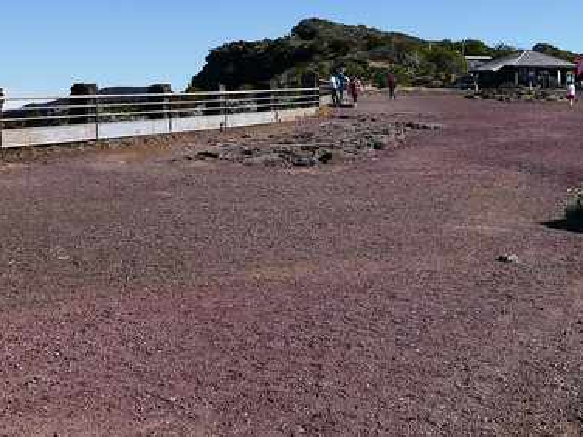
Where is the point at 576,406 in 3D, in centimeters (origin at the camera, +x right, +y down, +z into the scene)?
(130, 87, 517)

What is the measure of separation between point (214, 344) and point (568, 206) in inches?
271

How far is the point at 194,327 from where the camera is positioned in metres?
6.66

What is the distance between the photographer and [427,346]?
6.28 m

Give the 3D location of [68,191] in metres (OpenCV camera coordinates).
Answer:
(-2.51, -0.31, 13.51)

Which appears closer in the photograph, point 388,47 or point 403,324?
point 403,324

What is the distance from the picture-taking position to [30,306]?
7165 mm

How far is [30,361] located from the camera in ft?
19.2

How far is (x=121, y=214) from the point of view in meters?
11.6

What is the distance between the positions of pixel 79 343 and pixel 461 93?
4430 cm

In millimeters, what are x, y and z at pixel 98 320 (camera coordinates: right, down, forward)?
(-1099, 584, 6813)

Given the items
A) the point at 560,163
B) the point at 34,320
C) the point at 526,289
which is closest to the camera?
the point at 34,320

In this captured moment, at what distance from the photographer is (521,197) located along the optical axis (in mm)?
13977

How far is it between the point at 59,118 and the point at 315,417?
45.4 feet

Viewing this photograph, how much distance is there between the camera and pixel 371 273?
8.55m

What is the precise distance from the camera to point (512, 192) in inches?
568

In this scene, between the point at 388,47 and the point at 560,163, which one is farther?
the point at 388,47

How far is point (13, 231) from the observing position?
1016cm

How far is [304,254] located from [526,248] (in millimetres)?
2005

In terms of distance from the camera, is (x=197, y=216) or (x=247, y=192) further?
(x=247, y=192)

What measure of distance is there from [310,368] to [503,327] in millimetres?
1485

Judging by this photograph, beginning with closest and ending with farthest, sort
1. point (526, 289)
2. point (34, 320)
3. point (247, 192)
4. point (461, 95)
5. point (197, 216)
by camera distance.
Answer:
1. point (34, 320)
2. point (526, 289)
3. point (197, 216)
4. point (247, 192)
5. point (461, 95)

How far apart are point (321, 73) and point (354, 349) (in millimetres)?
56452
